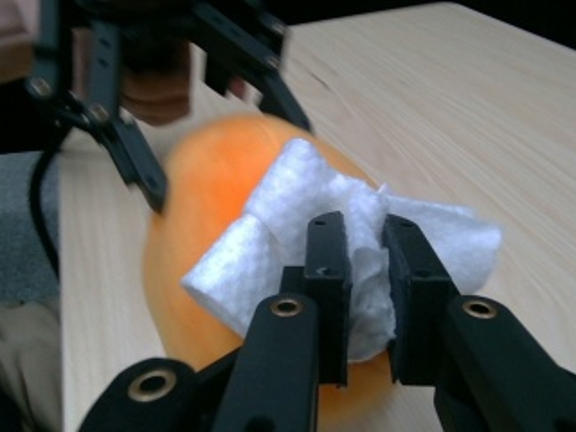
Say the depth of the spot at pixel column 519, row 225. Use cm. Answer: 25.7
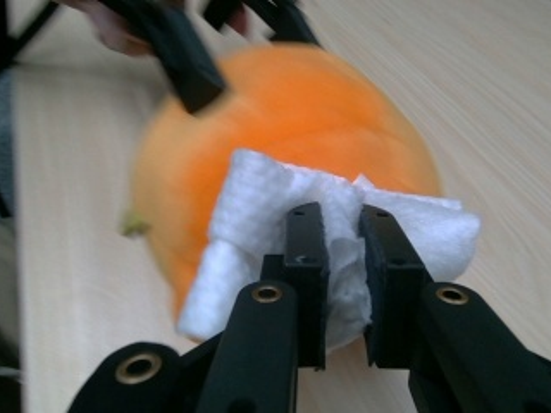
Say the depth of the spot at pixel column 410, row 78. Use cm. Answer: 32.0
